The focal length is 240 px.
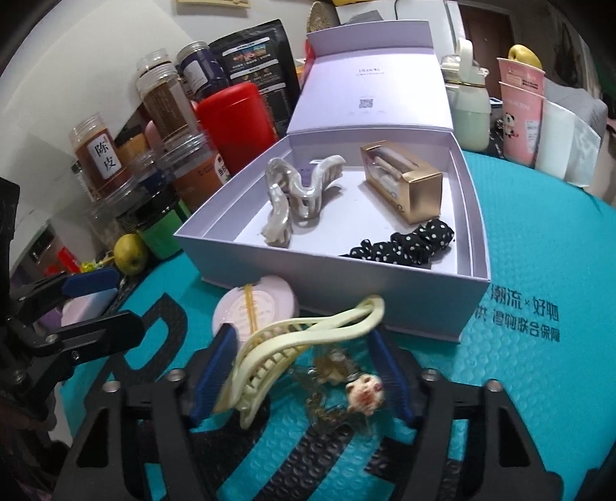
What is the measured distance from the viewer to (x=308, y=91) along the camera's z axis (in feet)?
0.994

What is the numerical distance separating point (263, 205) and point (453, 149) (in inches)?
9.16

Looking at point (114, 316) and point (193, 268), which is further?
point (193, 268)

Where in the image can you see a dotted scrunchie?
(404,242)

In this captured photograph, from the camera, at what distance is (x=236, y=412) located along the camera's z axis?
0.124m

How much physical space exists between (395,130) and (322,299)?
0.223 metres

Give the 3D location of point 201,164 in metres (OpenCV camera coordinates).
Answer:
(-0.127, -0.122, 0.256)

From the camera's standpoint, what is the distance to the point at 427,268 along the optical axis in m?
0.158

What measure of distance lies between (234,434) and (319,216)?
0.204 metres

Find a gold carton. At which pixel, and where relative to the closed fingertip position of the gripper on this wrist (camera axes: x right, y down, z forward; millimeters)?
(404, 185), offset (82, -100, 46)

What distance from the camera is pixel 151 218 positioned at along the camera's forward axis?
0.746ft

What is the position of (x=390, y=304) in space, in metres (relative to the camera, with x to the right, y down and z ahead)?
(0.047, 0.023, 0.121)

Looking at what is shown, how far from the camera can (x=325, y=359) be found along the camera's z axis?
0.379 feet

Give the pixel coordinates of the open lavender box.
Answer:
(385, 308)

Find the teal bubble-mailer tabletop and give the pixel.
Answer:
(520, 385)

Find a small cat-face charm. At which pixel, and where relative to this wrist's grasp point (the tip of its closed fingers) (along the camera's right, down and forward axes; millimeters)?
(366, 389), offset (27, 20, -36)

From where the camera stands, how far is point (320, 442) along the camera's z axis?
102 mm

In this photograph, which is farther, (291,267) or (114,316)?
(291,267)

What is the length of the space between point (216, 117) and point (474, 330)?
357mm

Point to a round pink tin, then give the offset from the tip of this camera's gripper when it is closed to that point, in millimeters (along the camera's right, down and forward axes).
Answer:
(254, 312), offset (-29, -8, 2)

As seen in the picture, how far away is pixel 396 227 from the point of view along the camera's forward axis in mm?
198

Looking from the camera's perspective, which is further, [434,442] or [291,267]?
[291,267]

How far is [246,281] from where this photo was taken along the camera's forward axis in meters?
0.174
